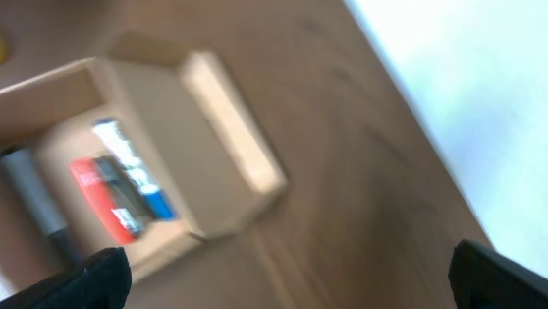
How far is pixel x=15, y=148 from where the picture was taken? around 0.343 m
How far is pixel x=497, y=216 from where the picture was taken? around 0.466 m
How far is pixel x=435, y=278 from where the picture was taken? around 0.474 m
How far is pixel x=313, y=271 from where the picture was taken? around 0.419 m
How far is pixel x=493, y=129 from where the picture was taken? around 0.397 m
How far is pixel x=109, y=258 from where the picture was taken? around 0.087 m
